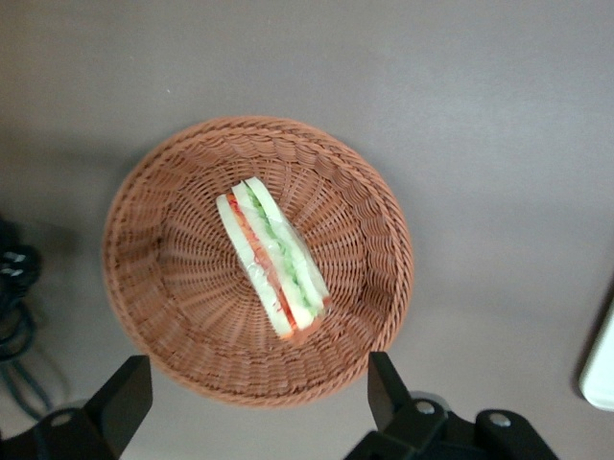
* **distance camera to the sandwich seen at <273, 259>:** 30 centimetres
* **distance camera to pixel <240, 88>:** 36 centimetres
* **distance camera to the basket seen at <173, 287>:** 40 centimetres
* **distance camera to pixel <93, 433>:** 9 centimetres
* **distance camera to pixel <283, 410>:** 46 centimetres
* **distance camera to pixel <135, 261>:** 37 centimetres
